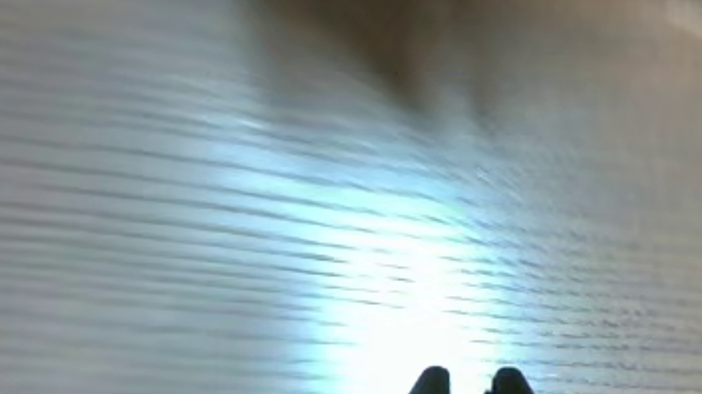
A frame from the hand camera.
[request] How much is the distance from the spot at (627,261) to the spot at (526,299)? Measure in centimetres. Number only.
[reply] 2.4
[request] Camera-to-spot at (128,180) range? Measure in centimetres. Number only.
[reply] 12.9
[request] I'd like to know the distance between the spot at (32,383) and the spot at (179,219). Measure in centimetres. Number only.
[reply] 5.2
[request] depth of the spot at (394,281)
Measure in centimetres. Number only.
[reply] 13.7
